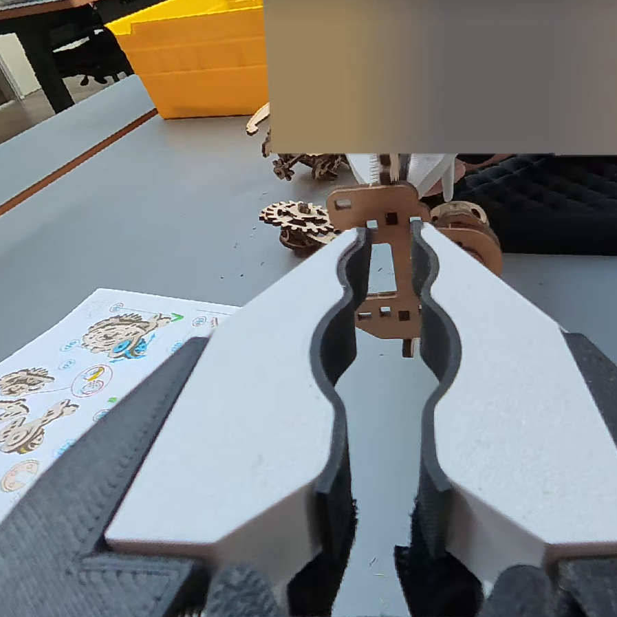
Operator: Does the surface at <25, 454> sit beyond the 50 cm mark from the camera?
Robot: No.
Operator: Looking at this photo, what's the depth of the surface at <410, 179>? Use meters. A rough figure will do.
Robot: Around 0.15 m.
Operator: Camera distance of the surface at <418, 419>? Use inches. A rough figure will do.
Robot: Around 9 in.
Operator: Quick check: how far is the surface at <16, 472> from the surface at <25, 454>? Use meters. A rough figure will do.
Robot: Around 0.01 m.
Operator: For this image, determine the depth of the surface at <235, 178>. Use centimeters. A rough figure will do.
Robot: Around 46 cm.
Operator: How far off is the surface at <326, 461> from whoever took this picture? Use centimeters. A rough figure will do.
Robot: Around 8 cm.
